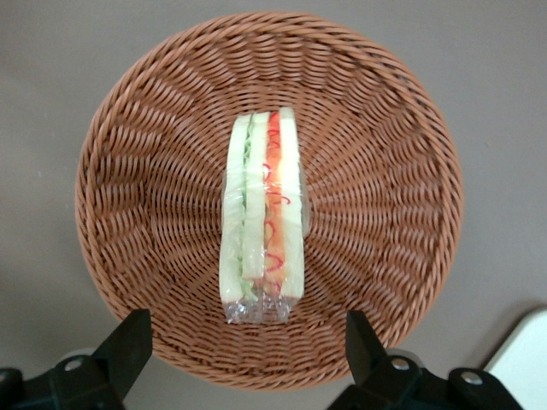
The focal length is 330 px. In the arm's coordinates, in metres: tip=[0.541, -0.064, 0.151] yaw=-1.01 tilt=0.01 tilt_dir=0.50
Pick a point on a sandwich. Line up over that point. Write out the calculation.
Sandwich: at (261, 213)
Where the gripper would land: (253, 301)
Offset right in the picture: about 0.004 m
Offset up in the picture: about 0.042 m
Picture right, in the arm's axes = (cos(yaw), sin(yaw)) = (cos(-1.01), sin(-1.01)) = (0.532, -0.847)
Picture up, in the arm's axes = (-sin(yaw), cos(yaw)) = (0.847, 0.532)
Move = offset right * picture right + offset up * picture up = 0.004 * (0.532, -0.847) + 0.042 * (0.847, 0.532) = (0.038, 0.019) m
Target = tip + move = (0.541, -0.064) + (0.038, 0.019) = (0.579, -0.045) m
Length of the move = sqrt(0.038^2 + 0.019^2) = 0.042 m
Lined up already (within 0.02 m)? 0.042 >= 0.02, so no
